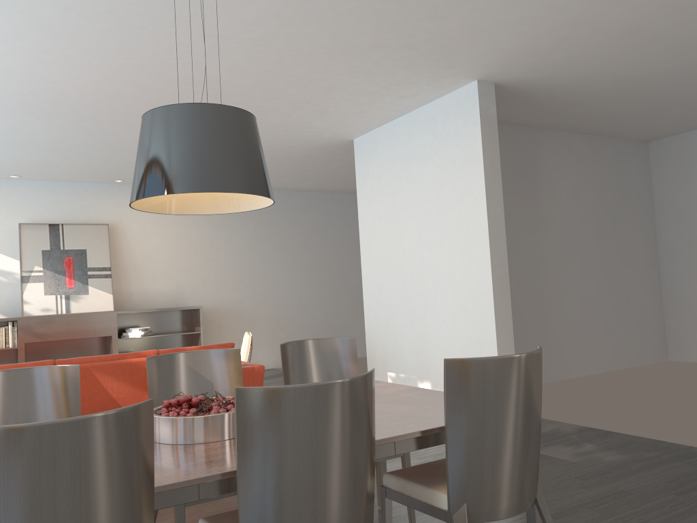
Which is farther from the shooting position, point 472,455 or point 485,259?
point 485,259

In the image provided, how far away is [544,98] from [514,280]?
2.11 metres

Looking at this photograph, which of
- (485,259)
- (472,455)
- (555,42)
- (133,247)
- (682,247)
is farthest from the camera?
(133,247)

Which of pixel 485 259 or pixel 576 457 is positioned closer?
pixel 576 457

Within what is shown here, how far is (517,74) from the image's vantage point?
5.60 metres

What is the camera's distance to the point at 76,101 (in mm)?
5607

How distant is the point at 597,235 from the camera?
7999 mm

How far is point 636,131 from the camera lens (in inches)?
318

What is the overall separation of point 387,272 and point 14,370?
4.74 m

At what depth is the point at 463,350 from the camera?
5.92 metres

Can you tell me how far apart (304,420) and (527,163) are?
252 inches

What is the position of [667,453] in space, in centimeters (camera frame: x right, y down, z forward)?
(217, 134, 410)

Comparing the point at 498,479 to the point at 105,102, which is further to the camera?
the point at 105,102

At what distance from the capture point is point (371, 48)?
189 inches

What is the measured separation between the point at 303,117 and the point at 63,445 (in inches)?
218

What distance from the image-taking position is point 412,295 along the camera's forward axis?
21.7ft

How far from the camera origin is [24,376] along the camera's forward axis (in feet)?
8.92

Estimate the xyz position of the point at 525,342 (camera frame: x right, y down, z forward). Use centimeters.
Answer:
(210, 103, 716)

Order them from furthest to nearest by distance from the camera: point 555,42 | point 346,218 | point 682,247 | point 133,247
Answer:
point 346,218 > point 133,247 > point 682,247 > point 555,42

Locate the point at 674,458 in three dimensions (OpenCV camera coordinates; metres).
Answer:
(2.15, 1.34, 3.99)

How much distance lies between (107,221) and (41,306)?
1.62m

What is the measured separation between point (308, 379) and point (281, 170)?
6185 mm

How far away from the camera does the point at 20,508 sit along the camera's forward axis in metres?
1.34
